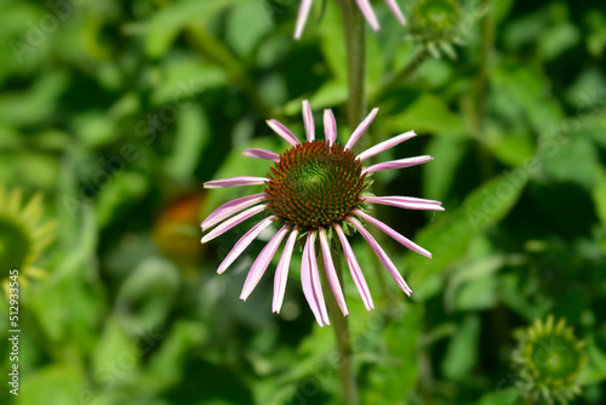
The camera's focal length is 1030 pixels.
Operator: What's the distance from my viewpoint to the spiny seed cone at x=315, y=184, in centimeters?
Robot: approx. 31.4 cm
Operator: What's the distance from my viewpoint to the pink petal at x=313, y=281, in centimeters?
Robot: approx. 30.0 cm
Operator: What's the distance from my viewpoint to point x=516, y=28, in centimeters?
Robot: approx. 47.5 cm
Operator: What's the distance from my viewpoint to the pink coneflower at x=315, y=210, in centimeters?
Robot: approx. 30.8 cm
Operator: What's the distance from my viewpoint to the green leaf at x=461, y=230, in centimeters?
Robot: approx. 37.5 cm
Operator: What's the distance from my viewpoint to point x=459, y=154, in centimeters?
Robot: approx. 45.6 cm
